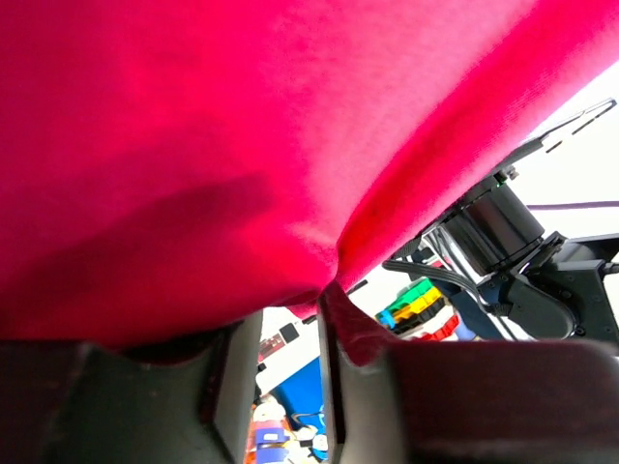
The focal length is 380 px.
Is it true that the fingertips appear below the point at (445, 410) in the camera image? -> No
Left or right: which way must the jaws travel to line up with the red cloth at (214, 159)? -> Left
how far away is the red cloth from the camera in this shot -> ~7.7 centimeters
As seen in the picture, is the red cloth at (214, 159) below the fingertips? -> No
